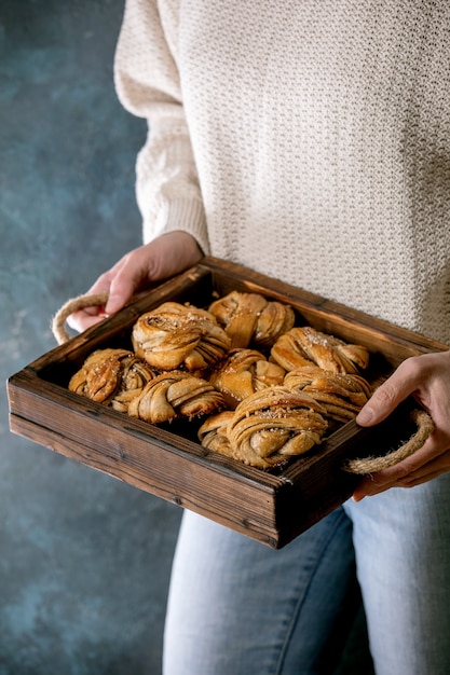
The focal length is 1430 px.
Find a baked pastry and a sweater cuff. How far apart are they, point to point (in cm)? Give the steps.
Baked pastry: pixel (275, 426), depth ≈ 130.6 cm
Sweater cuff: pixel (179, 221), depth ≈ 168.8 cm
Gap across the image ≈ 24.0 cm
Depth gap = 168.8 − 130.6 = 38.2 cm
Total distance = √(gap across the image² + depth gap²) = √(24.0² + 38.2²) = 45.1 cm
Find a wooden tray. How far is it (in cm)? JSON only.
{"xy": [179, 445], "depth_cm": 131.4}
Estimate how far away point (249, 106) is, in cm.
159.6
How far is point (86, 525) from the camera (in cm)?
226.5
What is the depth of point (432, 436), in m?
1.394
